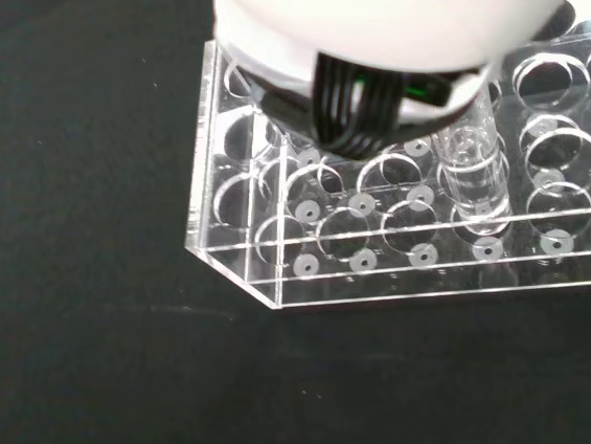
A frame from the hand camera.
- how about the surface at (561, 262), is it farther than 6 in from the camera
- Yes.
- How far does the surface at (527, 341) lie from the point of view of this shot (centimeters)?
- 22.9 cm.
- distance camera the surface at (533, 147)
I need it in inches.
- 9.9 in.
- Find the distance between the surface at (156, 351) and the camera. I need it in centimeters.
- 27.8 cm.
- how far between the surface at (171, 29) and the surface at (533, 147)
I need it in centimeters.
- 20.1 cm.
